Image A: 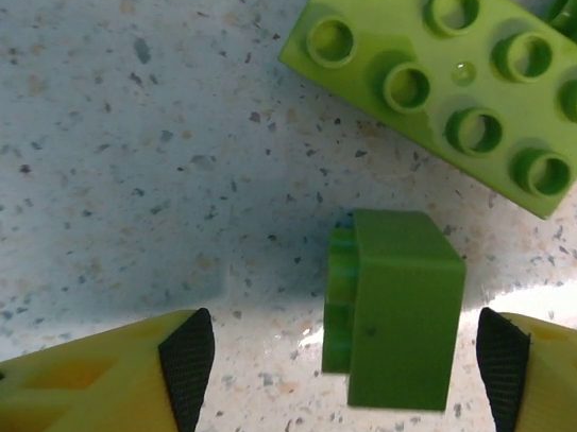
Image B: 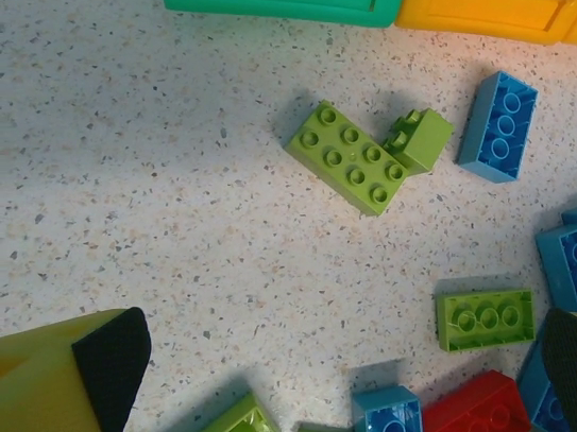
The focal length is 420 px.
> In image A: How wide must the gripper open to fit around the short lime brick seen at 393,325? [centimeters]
2.6 cm
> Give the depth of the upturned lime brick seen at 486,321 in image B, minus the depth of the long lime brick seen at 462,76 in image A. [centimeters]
17.6 cm
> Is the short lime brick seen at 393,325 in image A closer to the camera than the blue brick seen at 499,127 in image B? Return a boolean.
true
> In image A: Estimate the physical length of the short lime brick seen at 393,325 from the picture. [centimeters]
4.2 cm
